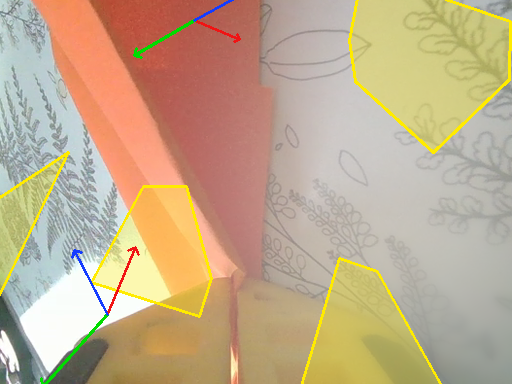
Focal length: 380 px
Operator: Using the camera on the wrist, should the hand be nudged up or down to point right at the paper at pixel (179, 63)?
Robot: up
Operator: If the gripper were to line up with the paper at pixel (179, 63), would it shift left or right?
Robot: left
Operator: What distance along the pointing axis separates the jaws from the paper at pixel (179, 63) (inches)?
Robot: 0.3
